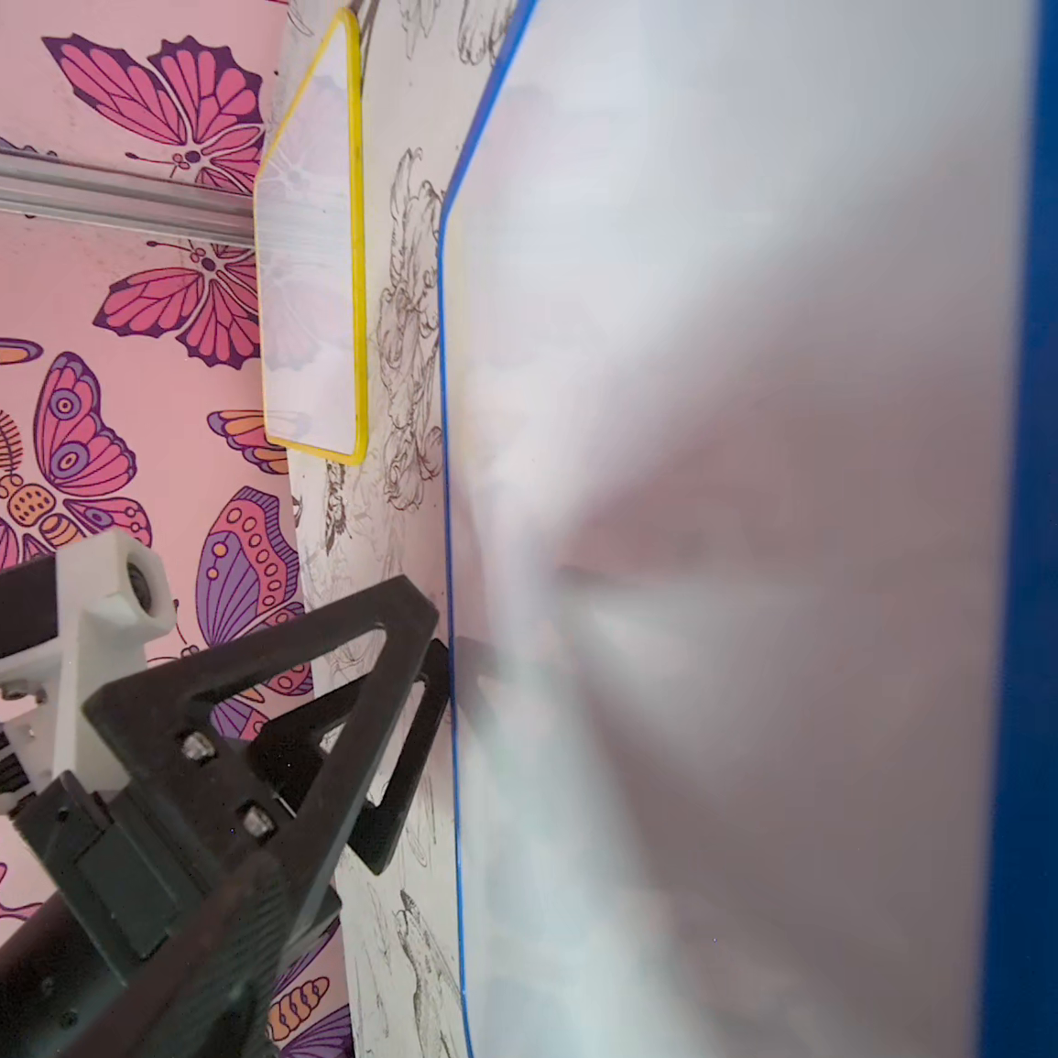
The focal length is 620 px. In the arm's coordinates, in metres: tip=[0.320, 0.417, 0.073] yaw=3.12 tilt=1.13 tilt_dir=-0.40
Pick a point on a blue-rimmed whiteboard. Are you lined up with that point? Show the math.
Blue-rimmed whiteboard: at (811, 234)
Going straight down, the gripper lands at: (775, 801)
Offset right in the picture ≈ 0.003 m
Offset up in the picture ≈ 0.098 m
Picture right, in the arm's axes = (cos(yaw), sin(yaw)) = (cos(3.12), sin(3.12)) = (-1.000, 0.022)
Picture up, in the arm's axes = (-sin(yaw), cos(yaw)) = (-0.022, -1.000)
Move = offset right × picture right + offset up × picture up = 0.003 × (-1.000, 0.022) + 0.098 × (-0.022, -1.000) = (-0.005, -0.098) m
Goal = tip + move = (0.320, 0.417) + (-0.005, -0.098) = (0.315, 0.319) m
Distance to move = √((-0.005)² + (-0.098)²) = 0.098 m
Lined up (within 0.02 m)? 0.098 ≥ 0.02, so no
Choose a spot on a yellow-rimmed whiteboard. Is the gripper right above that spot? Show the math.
Yellow-rimmed whiteboard: at (310, 177)
Going straight down, the gripper lands at: (775, 801)
Offset right in the picture ≈ -0.338 m
Offset up in the picture ≈ 0.222 m
Picture right, in the arm's axes = (cos(yaw), sin(yaw)) = (cos(3.12), sin(3.12)) = (-1.000, 0.022)
Picture up, in the arm's axes = (-sin(yaw), cos(yaw)) = (-0.022, -1.000)
Move = offset right × picture right + offset up × picture up = -0.338 × (-1.000, 0.022) + 0.222 × (-0.022, -1.000) = (0.333, -0.229) m
Goal = tip + move = (0.320, 0.417) + (0.333, -0.229) = (0.653, 0.188) m
Distance to move = √(0.333² + (-0.229)²) = 0.404 m
Lined up (within 0.02 m)? 0.404 ≥ 0.02, so no
